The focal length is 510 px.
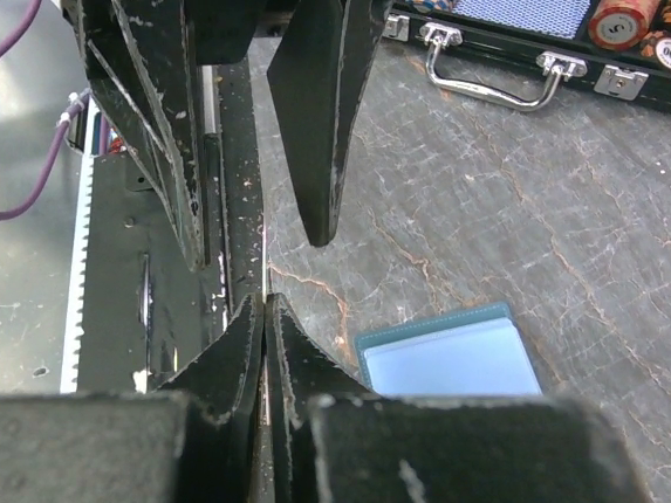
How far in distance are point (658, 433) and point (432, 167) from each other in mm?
222

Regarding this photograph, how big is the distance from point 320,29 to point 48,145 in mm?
401

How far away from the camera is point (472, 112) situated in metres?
0.43

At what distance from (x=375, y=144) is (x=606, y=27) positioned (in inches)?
7.80

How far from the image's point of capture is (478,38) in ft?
1.37

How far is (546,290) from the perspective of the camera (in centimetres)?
35.7

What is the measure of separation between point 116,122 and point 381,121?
0.30 m

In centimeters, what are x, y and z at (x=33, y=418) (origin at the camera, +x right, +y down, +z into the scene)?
(-2.0, 1.1, 3.1)

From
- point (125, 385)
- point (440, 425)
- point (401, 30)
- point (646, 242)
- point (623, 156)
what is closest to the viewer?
point (440, 425)

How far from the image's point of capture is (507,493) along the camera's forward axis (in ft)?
0.10

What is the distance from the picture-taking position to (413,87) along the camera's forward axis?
44.5 cm

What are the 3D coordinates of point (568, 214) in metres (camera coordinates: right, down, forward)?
(0.163, -0.026, 0.381)

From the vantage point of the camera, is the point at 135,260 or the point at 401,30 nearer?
the point at 135,260

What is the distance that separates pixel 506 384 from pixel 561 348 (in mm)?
49

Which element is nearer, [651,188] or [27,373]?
[27,373]

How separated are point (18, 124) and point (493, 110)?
0.44 metres

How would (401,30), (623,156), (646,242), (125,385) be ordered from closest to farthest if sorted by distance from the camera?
(125,385)
(646,242)
(623,156)
(401,30)

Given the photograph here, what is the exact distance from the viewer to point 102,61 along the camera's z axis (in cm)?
15.1

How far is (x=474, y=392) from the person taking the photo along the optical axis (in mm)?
318

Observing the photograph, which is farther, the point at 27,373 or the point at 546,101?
the point at 546,101

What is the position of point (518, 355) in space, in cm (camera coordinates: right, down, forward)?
(11.0, 6.3, 32.6)

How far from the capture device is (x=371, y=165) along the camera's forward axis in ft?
1.35

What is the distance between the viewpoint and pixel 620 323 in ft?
1.13
